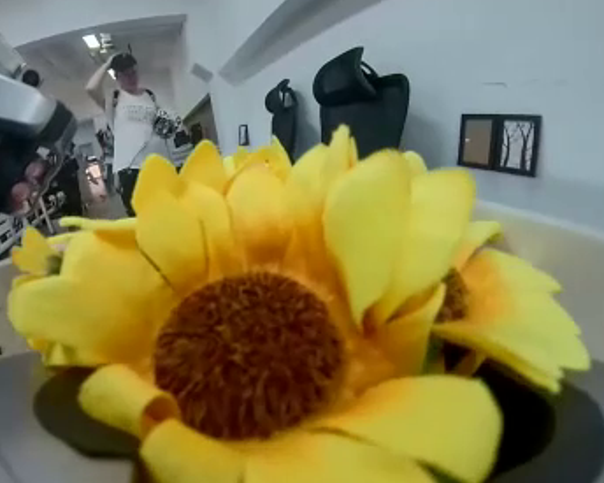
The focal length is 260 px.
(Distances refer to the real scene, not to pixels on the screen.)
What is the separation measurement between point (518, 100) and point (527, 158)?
5.76 inches

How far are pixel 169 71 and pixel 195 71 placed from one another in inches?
92.70

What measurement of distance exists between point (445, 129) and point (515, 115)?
0.721 ft

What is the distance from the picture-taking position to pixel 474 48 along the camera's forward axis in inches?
19.89

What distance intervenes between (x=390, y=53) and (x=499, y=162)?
0.516 metres

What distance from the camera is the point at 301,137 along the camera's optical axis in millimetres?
1449

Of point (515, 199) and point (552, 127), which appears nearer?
point (552, 127)

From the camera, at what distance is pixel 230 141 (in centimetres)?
243.8

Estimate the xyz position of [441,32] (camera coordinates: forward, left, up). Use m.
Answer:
(0.559, -0.397, 0.586)

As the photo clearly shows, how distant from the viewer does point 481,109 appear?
1.869 ft

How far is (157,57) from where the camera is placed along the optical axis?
346.2cm

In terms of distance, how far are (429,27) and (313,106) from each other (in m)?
0.737

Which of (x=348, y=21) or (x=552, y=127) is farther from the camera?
(x=348, y=21)

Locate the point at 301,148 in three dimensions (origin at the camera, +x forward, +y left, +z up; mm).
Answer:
(1485, 8, 542)

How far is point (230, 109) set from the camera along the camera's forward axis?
7.405 ft

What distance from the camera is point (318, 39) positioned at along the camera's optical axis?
1009 millimetres

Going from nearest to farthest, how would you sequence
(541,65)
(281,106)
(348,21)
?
(541,65), (348,21), (281,106)

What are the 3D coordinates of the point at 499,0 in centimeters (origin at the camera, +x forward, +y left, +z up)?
(38.7, -47.8, 56.7)

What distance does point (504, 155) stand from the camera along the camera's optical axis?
554 millimetres

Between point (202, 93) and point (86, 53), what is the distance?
8.350ft

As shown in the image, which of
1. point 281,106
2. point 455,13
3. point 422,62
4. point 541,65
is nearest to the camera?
point 541,65

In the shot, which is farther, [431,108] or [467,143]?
[431,108]

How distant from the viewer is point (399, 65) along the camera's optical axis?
732 mm
